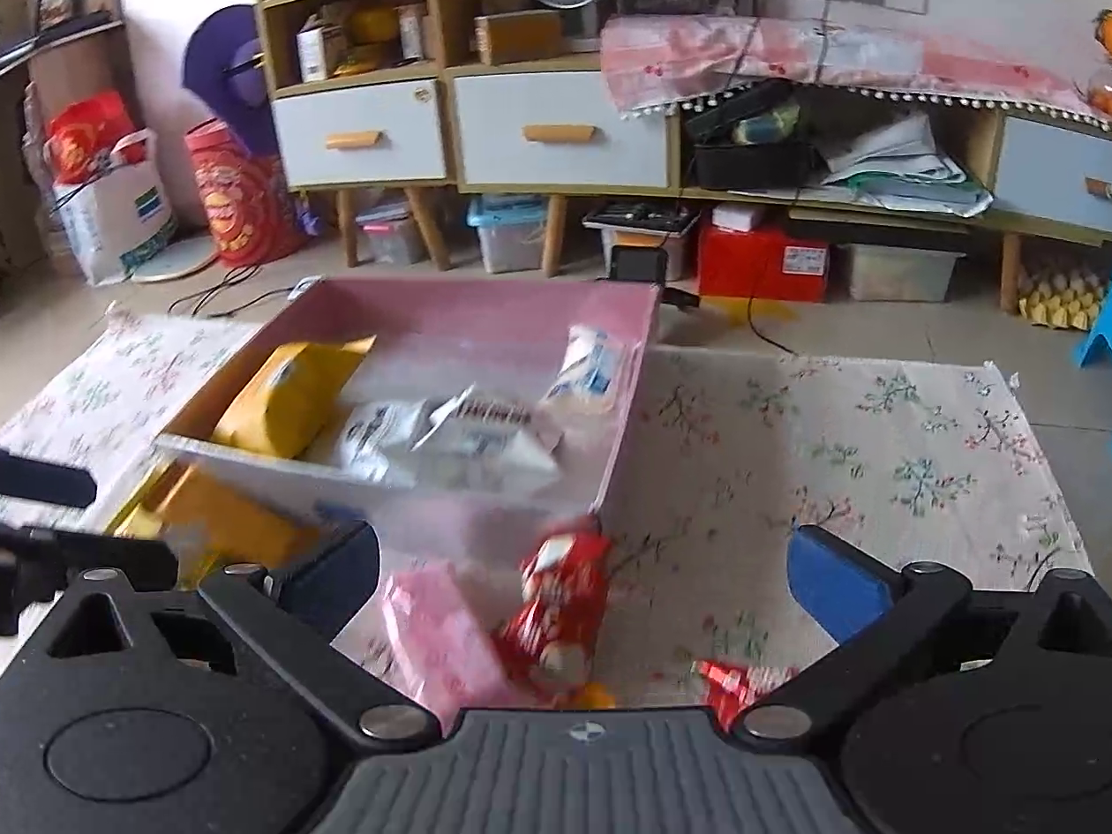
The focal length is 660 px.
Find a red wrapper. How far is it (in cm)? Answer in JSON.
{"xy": [550, 639], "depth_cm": 23.0}
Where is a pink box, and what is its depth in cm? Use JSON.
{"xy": [500, 328], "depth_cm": 44.2}
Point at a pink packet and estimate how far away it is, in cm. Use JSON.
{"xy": [447, 659], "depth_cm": 21.9}
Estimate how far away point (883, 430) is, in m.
0.35
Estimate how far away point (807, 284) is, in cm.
108.9
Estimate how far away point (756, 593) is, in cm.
27.1
